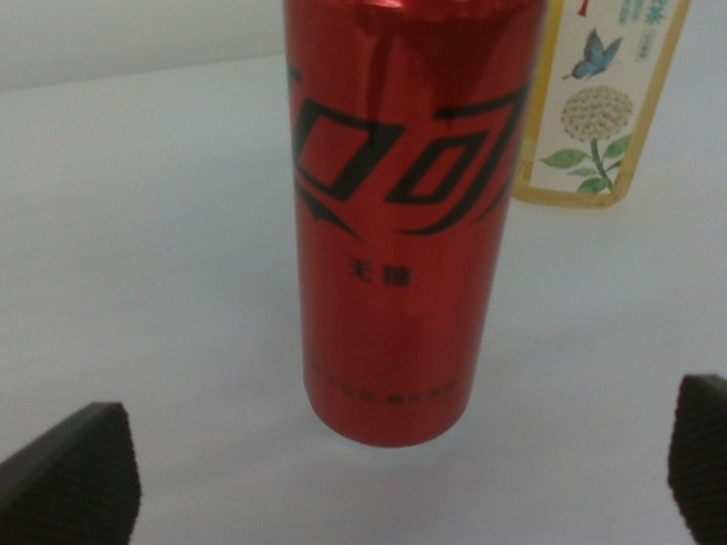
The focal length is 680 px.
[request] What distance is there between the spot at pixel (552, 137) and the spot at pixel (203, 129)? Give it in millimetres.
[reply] 189 mm
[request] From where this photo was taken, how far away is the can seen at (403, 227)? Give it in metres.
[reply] 0.159 m
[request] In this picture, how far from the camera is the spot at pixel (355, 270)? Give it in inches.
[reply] 6.7 in
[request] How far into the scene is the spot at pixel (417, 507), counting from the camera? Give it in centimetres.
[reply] 21.6 cm
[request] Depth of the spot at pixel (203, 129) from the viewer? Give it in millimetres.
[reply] 379 mm
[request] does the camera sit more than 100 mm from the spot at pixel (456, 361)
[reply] yes
